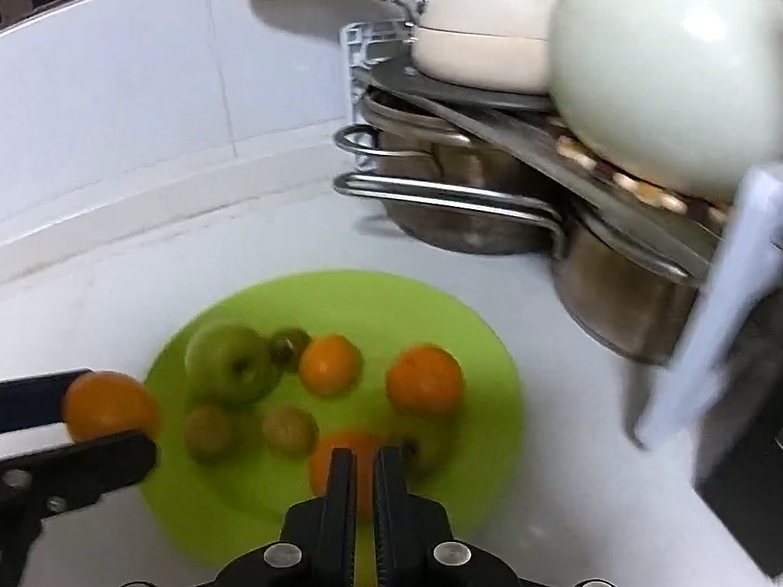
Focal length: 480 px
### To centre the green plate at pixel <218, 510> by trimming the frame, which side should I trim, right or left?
right

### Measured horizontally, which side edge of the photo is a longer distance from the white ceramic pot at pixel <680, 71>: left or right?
left

